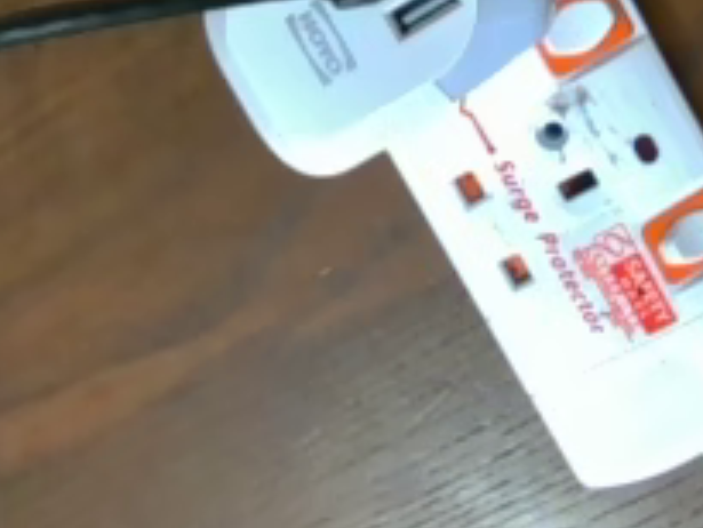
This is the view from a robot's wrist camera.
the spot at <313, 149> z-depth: 0.232 m
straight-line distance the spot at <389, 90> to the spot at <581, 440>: 0.101 m
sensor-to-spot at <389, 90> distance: 0.224 m
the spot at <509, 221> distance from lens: 0.259 m
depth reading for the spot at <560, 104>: 0.248 m
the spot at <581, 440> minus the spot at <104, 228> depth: -0.044 m
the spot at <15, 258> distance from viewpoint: 0.320 m
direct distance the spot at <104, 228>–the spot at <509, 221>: 0.117 m
